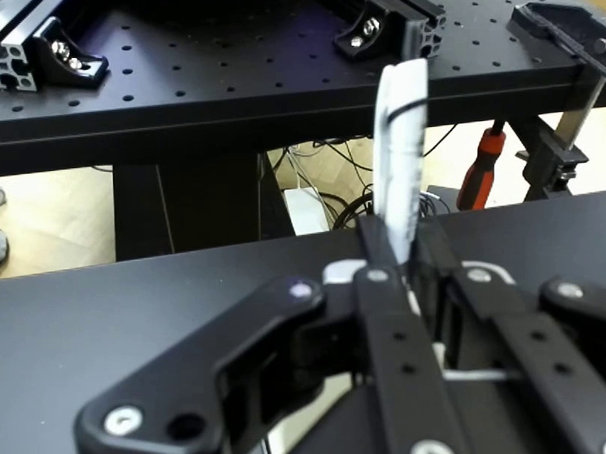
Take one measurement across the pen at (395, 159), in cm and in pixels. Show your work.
Actual size ≈ 1.5 cm
Edges: (373, 158), (423, 162)
Apparent size = √((423 - 373)² + (162 - 158)²) = 50 px
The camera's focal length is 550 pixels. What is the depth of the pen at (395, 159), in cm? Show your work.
Distance = focal length × actual size / apparent size = 550 × 1.5 / 50 = 16.5 cm
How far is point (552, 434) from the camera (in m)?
0.079
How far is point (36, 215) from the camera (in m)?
1.359
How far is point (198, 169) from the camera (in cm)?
42.3
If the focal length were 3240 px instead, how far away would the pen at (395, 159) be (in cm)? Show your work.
Distance = focal length × actual size / apparent size = 3240 × 1.5 / 50 = 97.2 cm
